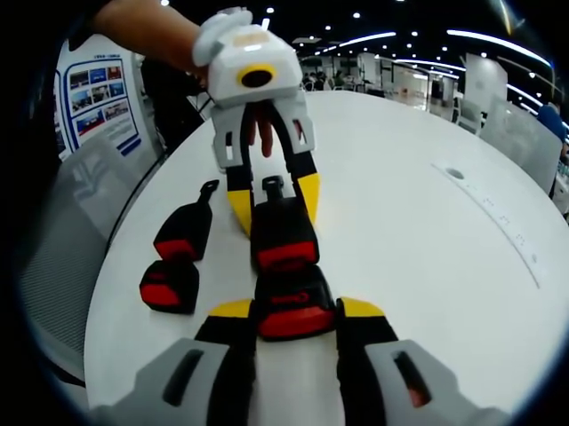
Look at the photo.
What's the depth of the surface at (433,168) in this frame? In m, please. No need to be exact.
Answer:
0.26
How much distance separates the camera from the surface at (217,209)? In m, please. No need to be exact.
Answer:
0.22
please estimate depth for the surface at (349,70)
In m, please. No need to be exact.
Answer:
4.31
